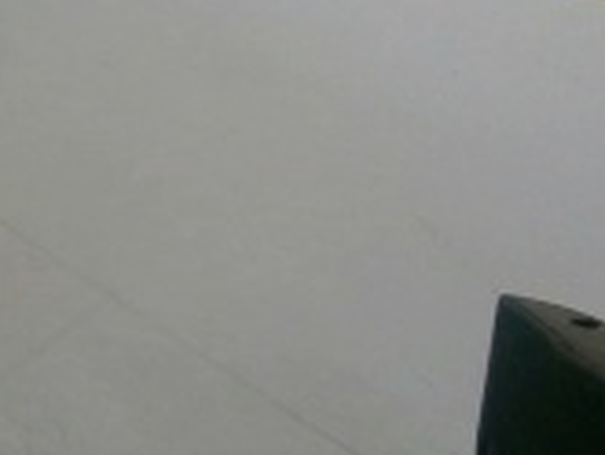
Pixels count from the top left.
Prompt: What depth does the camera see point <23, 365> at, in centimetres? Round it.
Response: 17 centimetres.

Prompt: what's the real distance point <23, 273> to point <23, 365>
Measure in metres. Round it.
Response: 0.03 metres.

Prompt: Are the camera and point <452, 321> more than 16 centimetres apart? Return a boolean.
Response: True

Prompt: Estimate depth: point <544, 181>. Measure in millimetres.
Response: 272 millimetres.

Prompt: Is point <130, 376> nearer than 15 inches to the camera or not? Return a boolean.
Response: True

